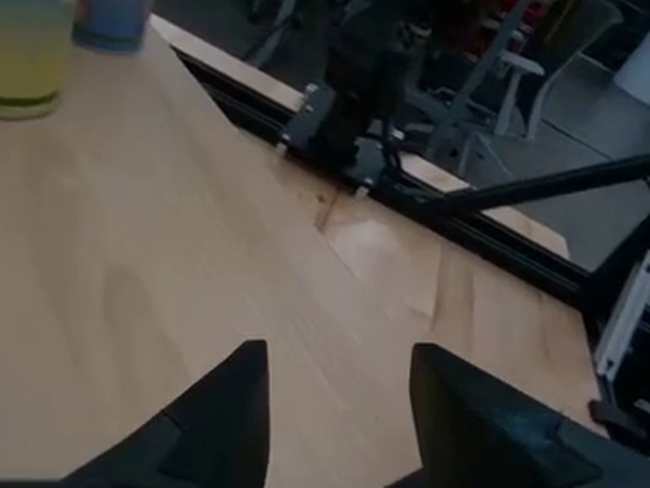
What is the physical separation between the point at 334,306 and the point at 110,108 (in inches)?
6.75

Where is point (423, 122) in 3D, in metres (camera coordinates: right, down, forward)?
(0.509, -0.628, 3.142)

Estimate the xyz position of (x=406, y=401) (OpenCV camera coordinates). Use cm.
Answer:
(3.5, 6.7, 24.9)

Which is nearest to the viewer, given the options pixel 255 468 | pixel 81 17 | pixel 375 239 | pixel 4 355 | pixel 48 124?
pixel 255 468

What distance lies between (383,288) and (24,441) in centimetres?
43.9

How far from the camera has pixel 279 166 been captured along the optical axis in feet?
2.187

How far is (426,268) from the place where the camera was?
2.114 ft

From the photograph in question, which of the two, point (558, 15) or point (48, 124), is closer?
point (48, 124)

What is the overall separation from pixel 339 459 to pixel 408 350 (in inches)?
3.27

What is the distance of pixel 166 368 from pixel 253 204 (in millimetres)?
132

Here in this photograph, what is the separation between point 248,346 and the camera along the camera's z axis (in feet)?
0.331

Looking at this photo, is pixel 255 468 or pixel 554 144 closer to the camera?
pixel 255 468

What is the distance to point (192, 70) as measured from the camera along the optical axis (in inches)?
28.04

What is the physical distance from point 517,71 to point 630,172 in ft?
8.621

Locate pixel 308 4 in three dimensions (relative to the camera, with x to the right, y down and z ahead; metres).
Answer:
(-0.099, -1.378, 3.468)

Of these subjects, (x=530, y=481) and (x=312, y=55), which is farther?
(x=312, y=55)

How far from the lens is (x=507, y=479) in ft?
0.229

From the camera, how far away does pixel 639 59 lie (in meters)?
4.920

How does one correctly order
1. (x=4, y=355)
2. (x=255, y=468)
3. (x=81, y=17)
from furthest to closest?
(x=81, y=17), (x=4, y=355), (x=255, y=468)

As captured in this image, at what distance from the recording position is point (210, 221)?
11.33 inches

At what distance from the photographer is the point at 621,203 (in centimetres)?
382.4

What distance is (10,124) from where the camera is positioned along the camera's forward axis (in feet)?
0.905

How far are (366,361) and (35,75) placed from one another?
0.674ft
